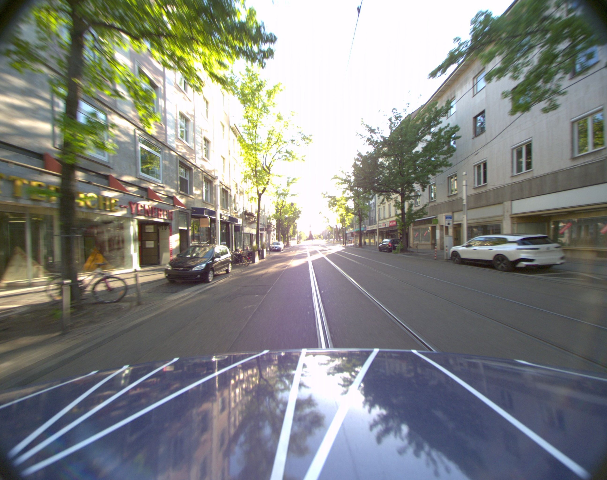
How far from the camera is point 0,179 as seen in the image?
616 cm

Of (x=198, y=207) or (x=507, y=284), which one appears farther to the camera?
(x=198, y=207)

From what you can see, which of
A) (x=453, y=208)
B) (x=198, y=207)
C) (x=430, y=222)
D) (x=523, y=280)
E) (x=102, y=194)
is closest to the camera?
(x=523, y=280)

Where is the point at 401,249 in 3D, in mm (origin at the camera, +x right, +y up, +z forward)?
(10089, -727, 22082)

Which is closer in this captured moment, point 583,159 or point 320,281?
point 320,281

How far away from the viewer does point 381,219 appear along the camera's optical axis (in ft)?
132

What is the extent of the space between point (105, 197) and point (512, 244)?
1816cm

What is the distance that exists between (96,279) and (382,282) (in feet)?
28.6

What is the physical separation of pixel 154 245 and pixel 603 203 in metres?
24.2

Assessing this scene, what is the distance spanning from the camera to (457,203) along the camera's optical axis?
1978cm

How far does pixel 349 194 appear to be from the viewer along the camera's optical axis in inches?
1524

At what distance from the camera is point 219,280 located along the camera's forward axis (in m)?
9.68

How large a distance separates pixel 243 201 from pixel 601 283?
31.2m

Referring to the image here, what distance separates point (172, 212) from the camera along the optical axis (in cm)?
1415

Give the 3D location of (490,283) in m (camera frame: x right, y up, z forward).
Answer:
(6.74, -1.48, 7.72)

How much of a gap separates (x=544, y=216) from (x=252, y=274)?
1742 centimetres

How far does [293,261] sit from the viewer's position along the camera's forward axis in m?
17.1

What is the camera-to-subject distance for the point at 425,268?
11597 mm

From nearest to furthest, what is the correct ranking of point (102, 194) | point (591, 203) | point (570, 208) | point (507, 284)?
point (507, 284), point (102, 194), point (591, 203), point (570, 208)

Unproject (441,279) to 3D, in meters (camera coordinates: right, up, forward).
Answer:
(5.54, -1.48, 8.64)

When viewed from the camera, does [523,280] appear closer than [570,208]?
Yes

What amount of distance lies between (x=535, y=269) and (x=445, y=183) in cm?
1521

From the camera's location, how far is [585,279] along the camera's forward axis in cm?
797
